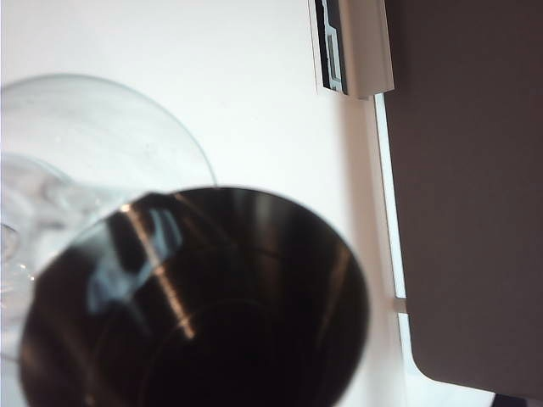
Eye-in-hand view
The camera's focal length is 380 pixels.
depth of the surface at (435, 180)
Tell me briefly.
Answer: About 54.4cm from the camera.
depth of the surface at (413, 191)
Tell me briefly.
Answer: About 56.7cm from the camera.
depth of the surface at (244, 60)
Tell me briefly.
Answer: About 41.5cm from the camera.
depth of the surface at (380, 307)
Tell me briefly.
Answer: About 56.9cm from the camera.
depth of the surface at (26, 47)
Tell me briefly.
Answer: About 26.1cm from the camera.
depth of the surface at (483, 28)
Tell me briefly.
Answer: About 49.4cm from the camera.
In this image, is the surface at (231, 177) over 73cm away from the camera?
Answer: No.
